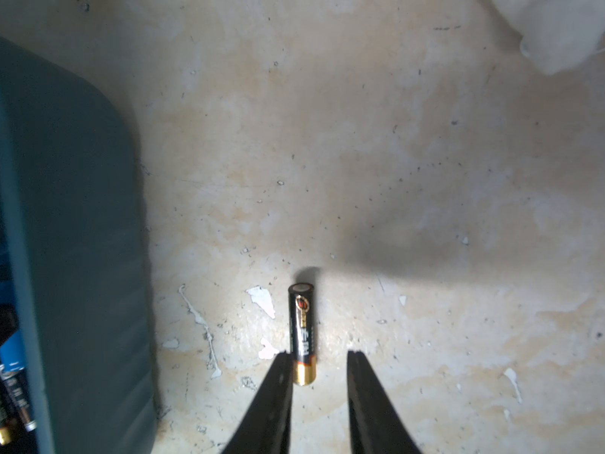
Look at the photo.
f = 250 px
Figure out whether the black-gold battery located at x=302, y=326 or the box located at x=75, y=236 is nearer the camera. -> box
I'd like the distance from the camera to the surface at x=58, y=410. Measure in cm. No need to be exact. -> 9
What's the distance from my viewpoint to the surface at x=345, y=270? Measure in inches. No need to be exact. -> 5
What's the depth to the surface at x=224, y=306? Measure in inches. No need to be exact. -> 6
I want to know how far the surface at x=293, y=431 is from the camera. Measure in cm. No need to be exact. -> 15
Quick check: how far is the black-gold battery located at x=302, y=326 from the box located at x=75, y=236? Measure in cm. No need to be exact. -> 10
